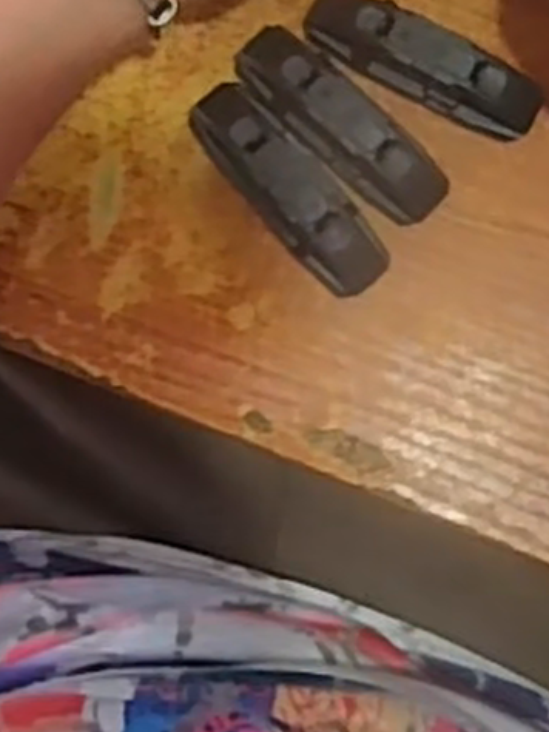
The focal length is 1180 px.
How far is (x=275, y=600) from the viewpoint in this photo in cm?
44.1

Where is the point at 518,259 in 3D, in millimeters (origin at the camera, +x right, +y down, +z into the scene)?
(73, -32, 352)

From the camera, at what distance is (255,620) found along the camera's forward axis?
421mm

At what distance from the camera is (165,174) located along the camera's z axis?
0.352 meters

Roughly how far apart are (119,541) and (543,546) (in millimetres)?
165

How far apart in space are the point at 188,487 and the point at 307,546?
0.050 metres

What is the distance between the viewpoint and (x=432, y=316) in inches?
13.86

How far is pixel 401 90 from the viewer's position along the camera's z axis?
0.346m

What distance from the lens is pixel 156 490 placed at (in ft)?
1.493

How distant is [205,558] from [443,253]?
0.532 feet

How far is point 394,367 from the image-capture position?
0.354 meters

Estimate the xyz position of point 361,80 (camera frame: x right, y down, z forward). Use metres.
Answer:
(0.026, -0.086, 0.348)

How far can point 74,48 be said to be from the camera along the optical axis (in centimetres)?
28.4

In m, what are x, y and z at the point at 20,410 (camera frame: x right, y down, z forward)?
(-0.095, 0.016, 0.452)

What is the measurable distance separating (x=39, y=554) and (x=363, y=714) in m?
0.140

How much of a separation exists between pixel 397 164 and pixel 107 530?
0.627 ft

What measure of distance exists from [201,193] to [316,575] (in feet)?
0.560

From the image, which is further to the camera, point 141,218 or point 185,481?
point 185,481

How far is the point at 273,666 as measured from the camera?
15.81 inches
